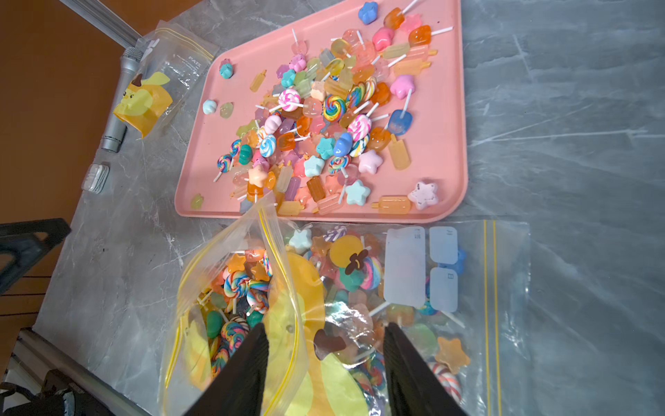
(1) closest to cam between the spot at pixel (187,244) and the ziploc bag at (504,273)?
Solution: It looks like the ziploc bag at (504,273) is nearer.
(2) Which has the lower depth value, the spot at pixel (51,292) or the spot at pixel (346,233)?
Solution: Should be the spot at pixel (346,233).
(3) Which is the far one, the spot at pixel (546,74) or the spot at pixel (218,150)?
Solution: The spot at pixel (218,150), it's more distant.
(4) Okay, how far behind the spot at pixel (454,144) does the spot at pixel (210,97) sit?
Solution: Looks like 0.200 m.
(5) Say how far the ziploc bag at (504,273) is from the spot at pixel (218,150).
Solution: Best guess: 0.366 m.
(6) So how far is the spot at pixel (346,233) from the spot at pixel (187,244)?
Solution: About 0.252 m, straight-line.
